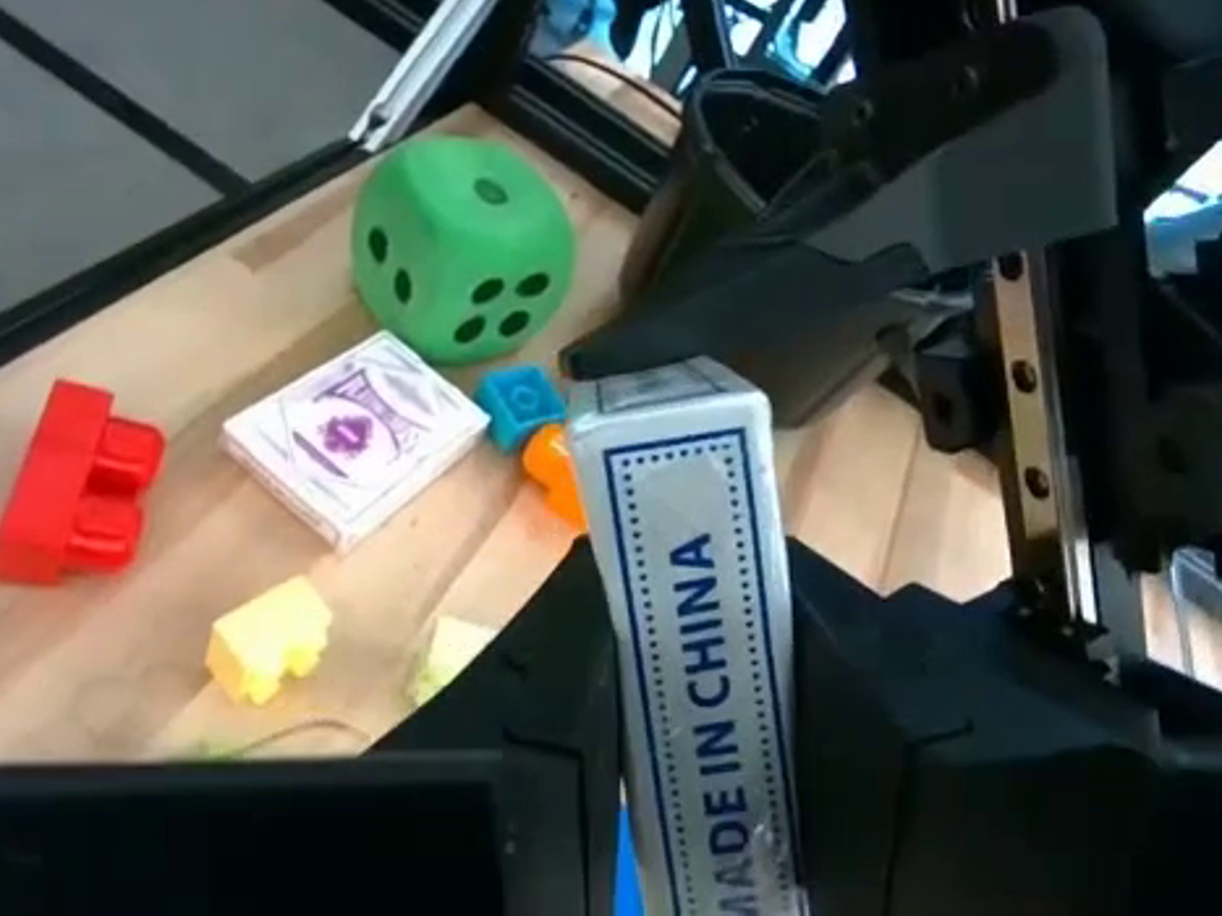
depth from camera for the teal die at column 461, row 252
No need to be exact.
37 cm
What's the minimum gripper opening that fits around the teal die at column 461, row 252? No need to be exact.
11 cm
